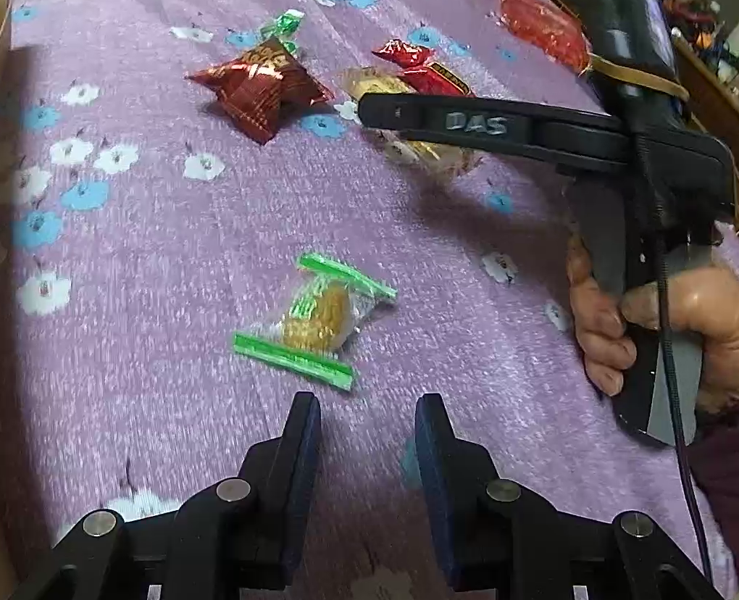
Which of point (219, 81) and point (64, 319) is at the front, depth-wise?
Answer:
point (64, 319)
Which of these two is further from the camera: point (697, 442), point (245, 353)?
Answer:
point (697, 442)
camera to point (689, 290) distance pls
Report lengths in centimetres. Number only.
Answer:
13.9
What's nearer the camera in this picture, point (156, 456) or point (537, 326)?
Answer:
point (156, 456)
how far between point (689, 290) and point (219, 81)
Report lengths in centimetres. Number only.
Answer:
22.1
